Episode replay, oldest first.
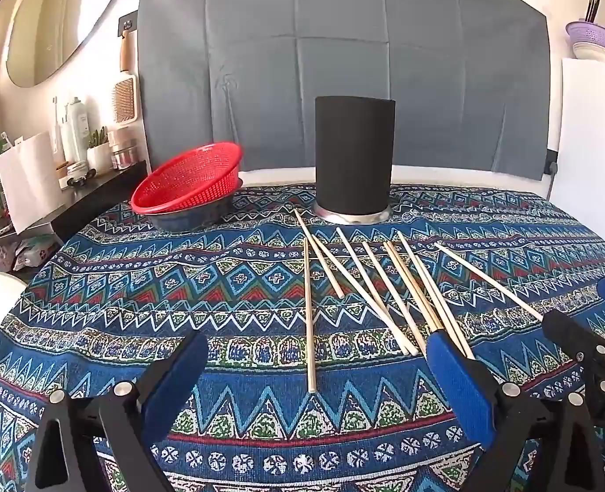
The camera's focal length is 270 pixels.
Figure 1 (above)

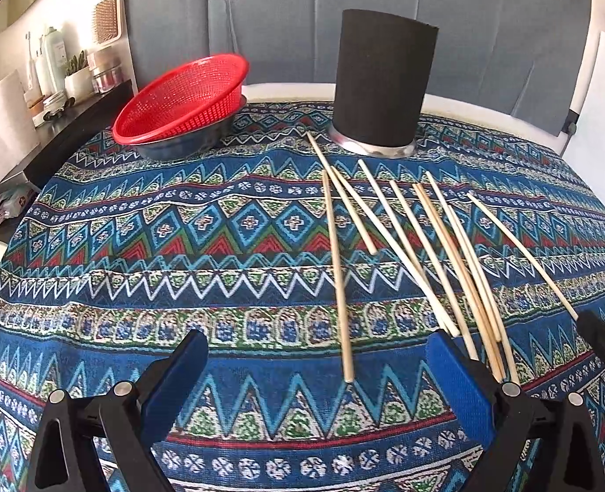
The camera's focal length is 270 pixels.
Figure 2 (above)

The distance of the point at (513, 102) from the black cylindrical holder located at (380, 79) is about fifty-nine centimetres.
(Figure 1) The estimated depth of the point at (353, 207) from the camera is thirty-five centimetres.
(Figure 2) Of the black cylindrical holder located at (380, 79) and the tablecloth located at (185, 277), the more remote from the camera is the black cylindrical holder.
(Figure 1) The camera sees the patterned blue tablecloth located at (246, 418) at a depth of thirteen centimetres.
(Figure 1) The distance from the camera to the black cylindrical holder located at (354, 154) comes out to thirty-two centimetres.
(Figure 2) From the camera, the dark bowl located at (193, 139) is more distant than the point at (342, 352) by eleven centimetres.
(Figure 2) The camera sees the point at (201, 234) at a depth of twenty centimetres.
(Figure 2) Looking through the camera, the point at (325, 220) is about twenty-two centimetres away.
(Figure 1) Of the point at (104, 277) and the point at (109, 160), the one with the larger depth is the point at (109, 160).
